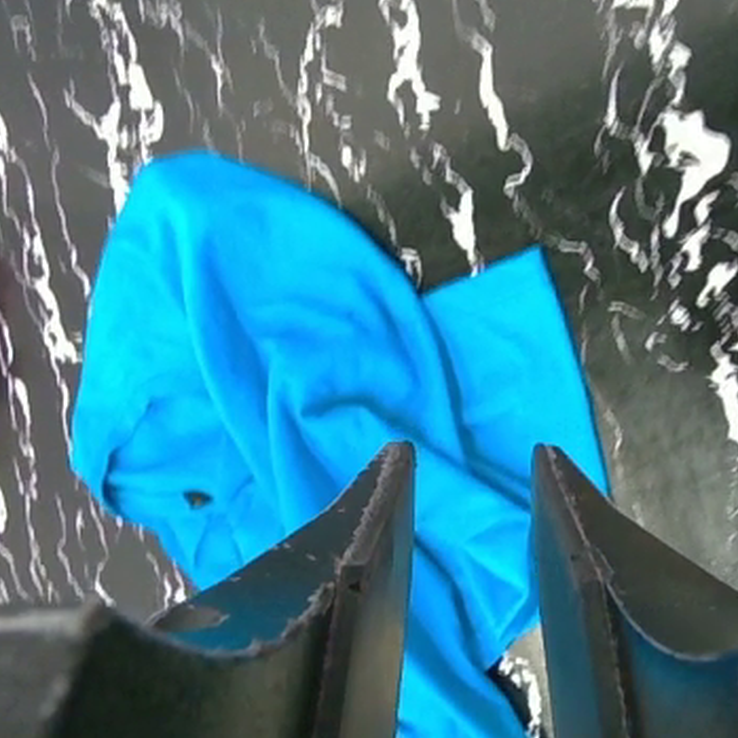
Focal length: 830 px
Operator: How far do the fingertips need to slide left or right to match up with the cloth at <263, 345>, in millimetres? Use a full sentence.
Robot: The left/right gap between the gripper fingers and the cloth at <263, 345> measures 121 millimetres left.
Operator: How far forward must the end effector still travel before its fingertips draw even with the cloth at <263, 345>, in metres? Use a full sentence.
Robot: The gripper's remaining advance to be level with the cloth at <263, 345> is 0.226 metres.
